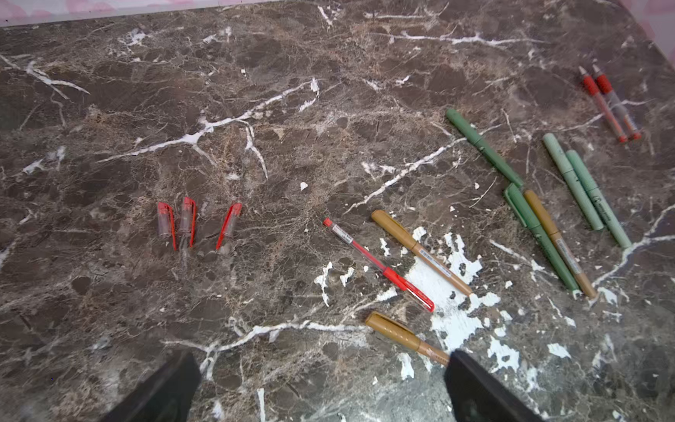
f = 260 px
Tell me: point (x=269, y=356) or the bench at (x=319, y=86), which is nearer the camera?
A. the bench at (x=319, y=86)
B. point (x=269, y=356)
B
How far is point (x=432, y=272) from me, looking through this camera?
A. 0.31m
B. 0.59m
A
Depth estimate for point (x=497, y=111), please.
A. 0.41m
B. 0.61m
C. 0.19m
D. 0.28m
A
